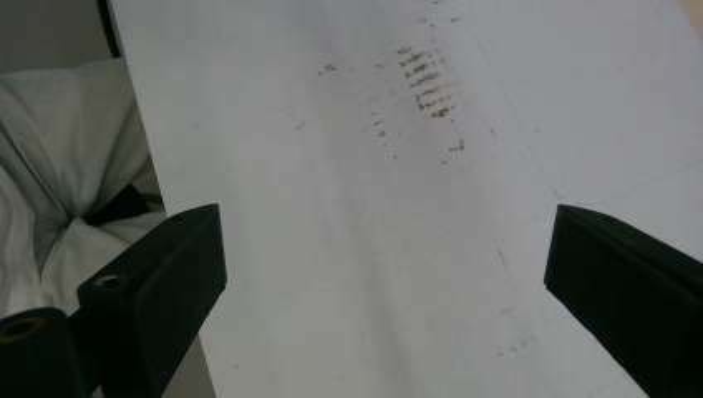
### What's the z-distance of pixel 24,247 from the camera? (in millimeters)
360 millimeters.

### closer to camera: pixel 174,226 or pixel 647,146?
Pixel 174,226.

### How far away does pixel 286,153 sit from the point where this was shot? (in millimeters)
296 millimeters.

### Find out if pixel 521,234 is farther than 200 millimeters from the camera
Yes.

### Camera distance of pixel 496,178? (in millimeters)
298 millimeters.

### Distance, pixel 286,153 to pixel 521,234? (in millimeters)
201 millimeters.

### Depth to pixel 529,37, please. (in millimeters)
327 millimeters.

